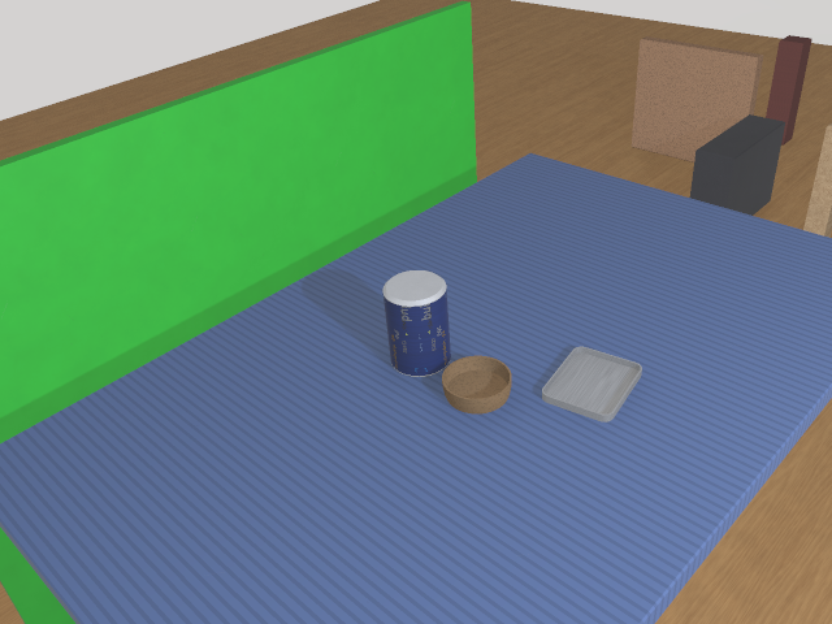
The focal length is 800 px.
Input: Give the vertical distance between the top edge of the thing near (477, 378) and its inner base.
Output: around 19 mm
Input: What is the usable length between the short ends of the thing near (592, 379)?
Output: around 100 mm
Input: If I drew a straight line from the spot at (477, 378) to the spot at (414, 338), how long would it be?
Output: around 91 mm
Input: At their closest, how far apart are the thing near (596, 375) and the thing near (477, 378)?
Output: around 35 mm
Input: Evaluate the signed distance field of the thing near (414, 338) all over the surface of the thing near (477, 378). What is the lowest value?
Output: around 17 mm
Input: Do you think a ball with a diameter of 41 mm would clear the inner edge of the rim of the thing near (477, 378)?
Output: yes
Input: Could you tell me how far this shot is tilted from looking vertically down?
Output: around 56 deg
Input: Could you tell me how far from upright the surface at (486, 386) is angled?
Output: around 90 deg
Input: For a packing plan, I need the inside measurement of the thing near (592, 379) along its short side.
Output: around 81 mm
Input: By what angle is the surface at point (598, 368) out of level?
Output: around 0 deg
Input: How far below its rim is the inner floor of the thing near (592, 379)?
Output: around 8 mm
